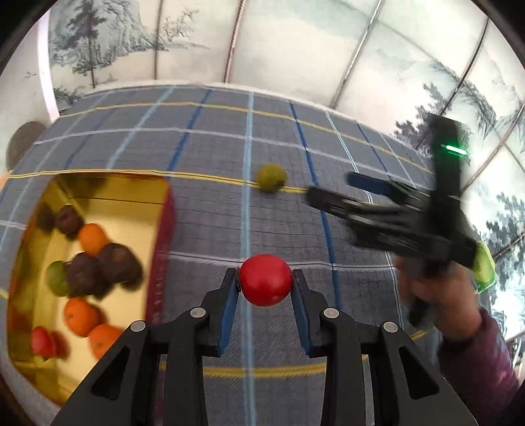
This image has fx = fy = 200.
### Teleop here, how wide is the red tomato at pixel (265,275) so I can set the jaws? Report lengths in millimetres.
Maybe 28 mm.

### Of the red tomato at pixel (265,275) and the large orange at pixel (94,238), which is a longer way from the camera?
Farther: the large orange

